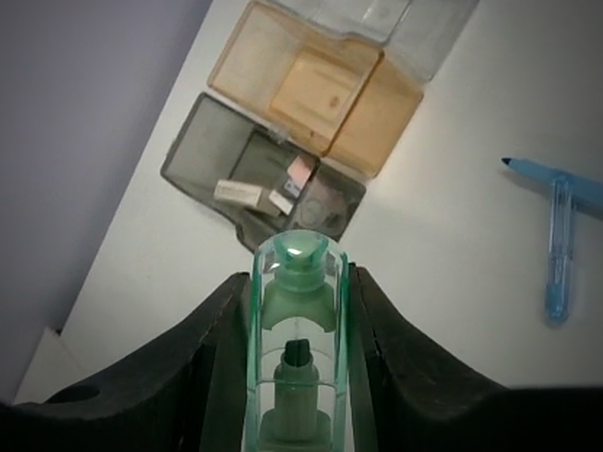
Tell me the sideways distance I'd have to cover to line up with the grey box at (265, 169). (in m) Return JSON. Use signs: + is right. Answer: {"right_m": -0.041}
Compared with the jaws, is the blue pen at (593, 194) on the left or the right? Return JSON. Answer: {"value": "right"}
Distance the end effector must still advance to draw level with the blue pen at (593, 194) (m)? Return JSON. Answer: {"value_m": 0.122}
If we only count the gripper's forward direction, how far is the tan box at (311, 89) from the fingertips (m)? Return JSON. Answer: {"value_m": 0.313}
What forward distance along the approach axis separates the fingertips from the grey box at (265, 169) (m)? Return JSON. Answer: {"value_m": 0.268}
